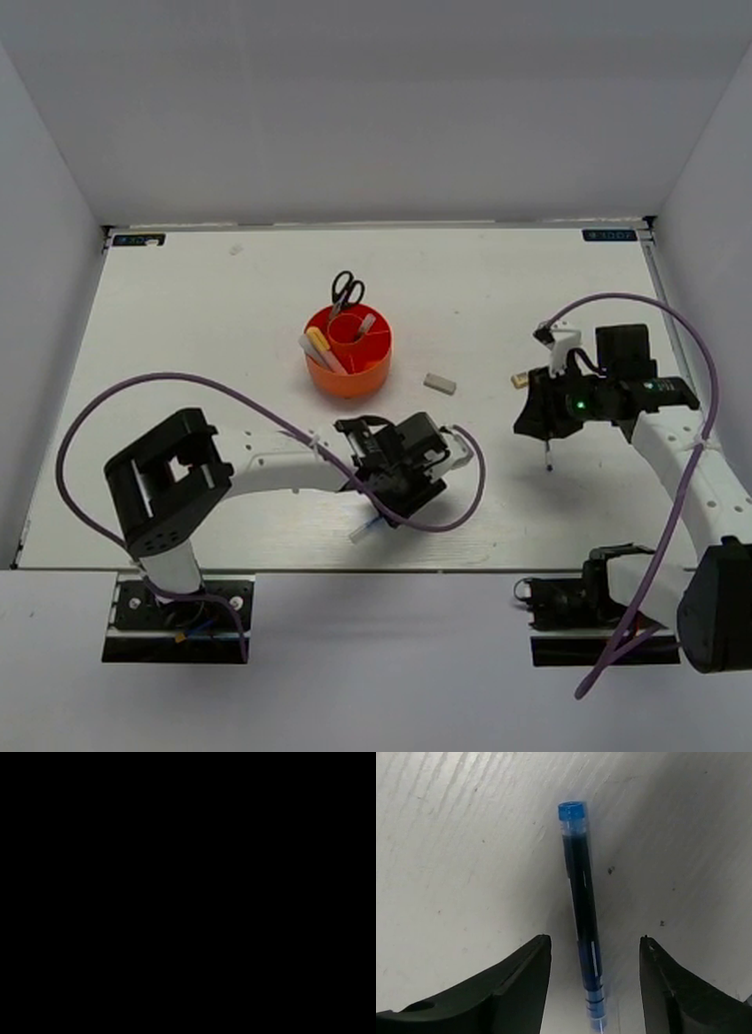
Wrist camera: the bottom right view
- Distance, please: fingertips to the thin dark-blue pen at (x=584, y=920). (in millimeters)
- roughly 11 millimeters
